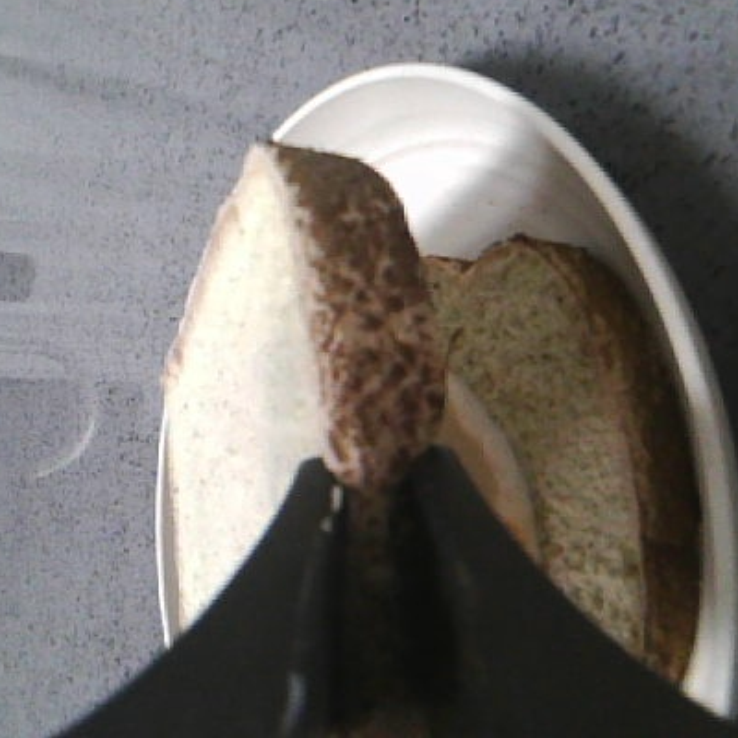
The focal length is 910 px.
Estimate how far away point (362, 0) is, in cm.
26.5
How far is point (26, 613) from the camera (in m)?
0.440
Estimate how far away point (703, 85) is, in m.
0.170
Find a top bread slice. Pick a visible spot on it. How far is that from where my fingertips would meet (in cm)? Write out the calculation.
Where the fingertips would meet: pixel (392, 523), depth ≈ 11.7 cm
Top bread slice: pixel (552, 345), depth ≈ 16.3 cm
Forward = object depth - fingertip depth = 16.3 - 11.7 = 4.6 cm
Right of the fingertips ≈ 3.0 cm
Down from the fingertips ≈ -1.9 cm
Straight-line distance = √(forward² + right² + down²) = √(4.6² + 3.0² + (-1.9)²) = 5.8 cm
